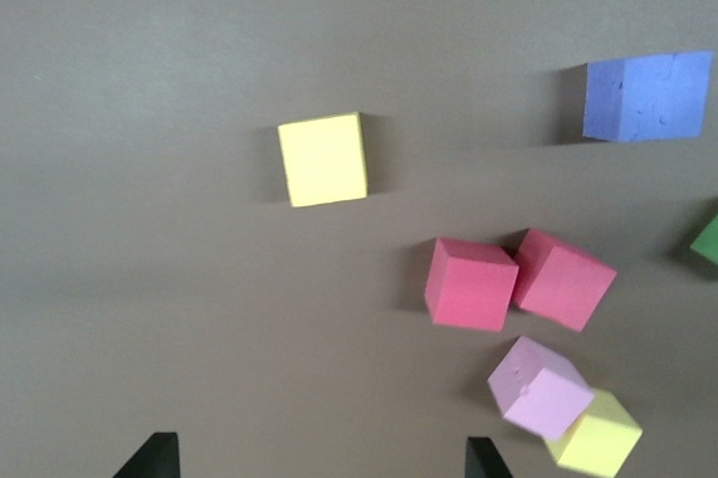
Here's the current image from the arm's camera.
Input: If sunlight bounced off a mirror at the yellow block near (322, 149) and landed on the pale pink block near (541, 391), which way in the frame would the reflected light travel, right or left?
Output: Right
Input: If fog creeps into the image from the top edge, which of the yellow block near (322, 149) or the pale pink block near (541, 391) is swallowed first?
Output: The yellow block
